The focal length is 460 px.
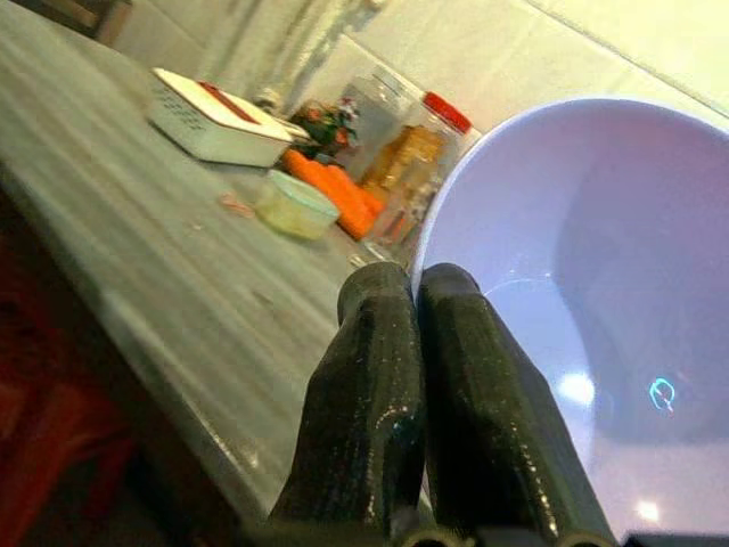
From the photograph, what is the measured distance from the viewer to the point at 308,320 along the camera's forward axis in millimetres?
388

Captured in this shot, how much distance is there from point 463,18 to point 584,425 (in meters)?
0.968

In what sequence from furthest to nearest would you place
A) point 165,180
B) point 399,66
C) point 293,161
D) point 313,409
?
point 399,66 > point 293,161 > point 165,180 > point 313,409

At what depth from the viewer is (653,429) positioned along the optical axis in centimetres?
14.0

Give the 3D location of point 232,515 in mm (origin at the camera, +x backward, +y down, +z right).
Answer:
(-226, 122, -64)

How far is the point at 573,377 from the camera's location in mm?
142

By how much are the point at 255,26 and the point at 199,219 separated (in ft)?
2.678

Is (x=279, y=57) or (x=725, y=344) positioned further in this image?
(x=279, y=57)

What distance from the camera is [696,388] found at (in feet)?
0.456

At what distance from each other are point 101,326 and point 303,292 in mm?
191

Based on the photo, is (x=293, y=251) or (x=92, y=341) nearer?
(x=92, y=341)

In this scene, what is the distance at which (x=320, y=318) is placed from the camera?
1.334ft

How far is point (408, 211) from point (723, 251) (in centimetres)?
44.1

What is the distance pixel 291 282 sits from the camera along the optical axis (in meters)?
0.435

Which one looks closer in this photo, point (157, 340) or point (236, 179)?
point (157, 340)

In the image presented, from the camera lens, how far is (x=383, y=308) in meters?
0.072

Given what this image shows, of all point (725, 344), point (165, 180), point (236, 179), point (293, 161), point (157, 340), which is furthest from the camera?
point (293, 161)

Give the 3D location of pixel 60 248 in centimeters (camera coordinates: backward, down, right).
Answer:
(-28.3, -1.2, -18.7)

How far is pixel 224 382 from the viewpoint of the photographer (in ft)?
0.865

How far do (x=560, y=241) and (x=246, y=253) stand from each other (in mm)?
330

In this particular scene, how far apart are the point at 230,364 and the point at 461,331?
23.6 centimetres

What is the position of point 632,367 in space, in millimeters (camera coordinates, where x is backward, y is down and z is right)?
(-144, 31, 85)

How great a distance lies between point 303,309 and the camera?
1.315ft
